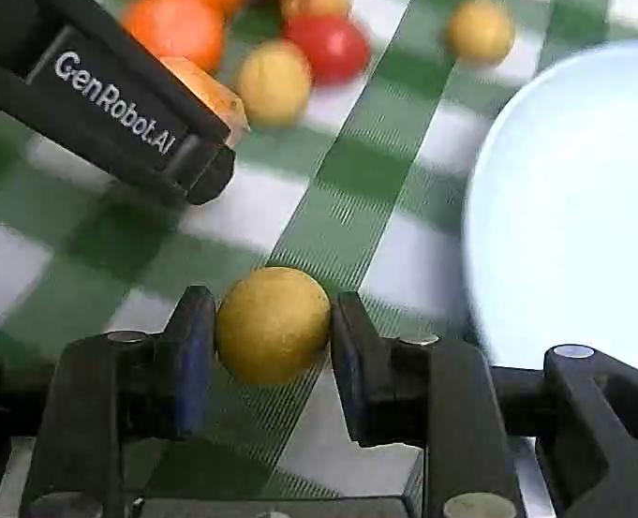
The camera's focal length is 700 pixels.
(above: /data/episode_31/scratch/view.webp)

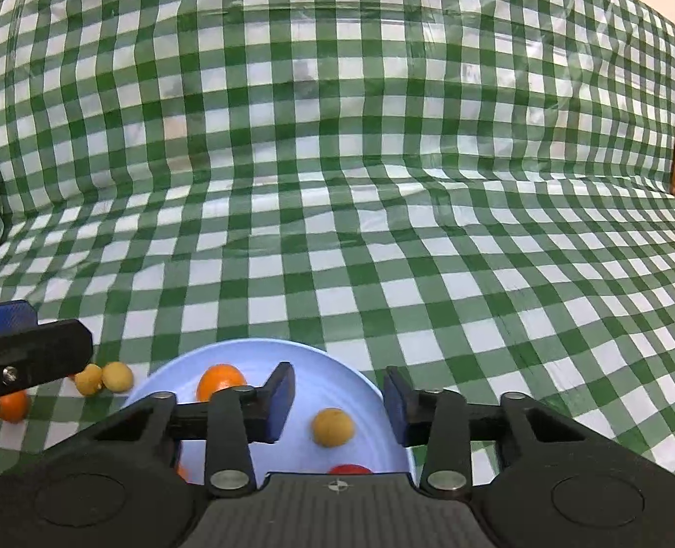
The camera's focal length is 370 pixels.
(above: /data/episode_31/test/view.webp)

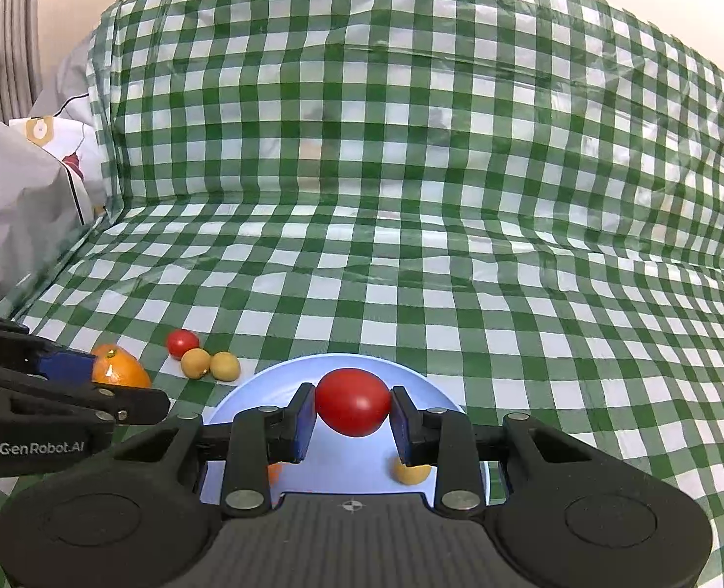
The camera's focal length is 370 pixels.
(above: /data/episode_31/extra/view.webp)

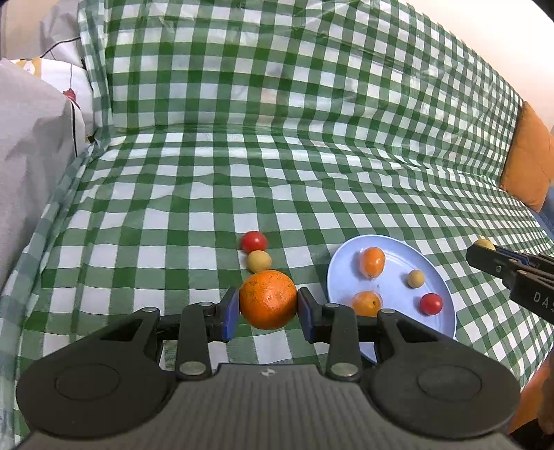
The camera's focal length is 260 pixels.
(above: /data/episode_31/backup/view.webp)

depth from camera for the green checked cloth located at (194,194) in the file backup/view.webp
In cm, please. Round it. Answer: 37
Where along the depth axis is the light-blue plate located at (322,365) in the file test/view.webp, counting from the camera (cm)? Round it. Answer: 26
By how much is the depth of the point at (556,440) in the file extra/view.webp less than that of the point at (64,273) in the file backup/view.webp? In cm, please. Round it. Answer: 15
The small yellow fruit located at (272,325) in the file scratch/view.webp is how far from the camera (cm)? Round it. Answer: 14
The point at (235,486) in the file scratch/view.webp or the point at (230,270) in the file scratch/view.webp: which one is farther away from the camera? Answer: point at (230,270) in the file scratch/view.webp
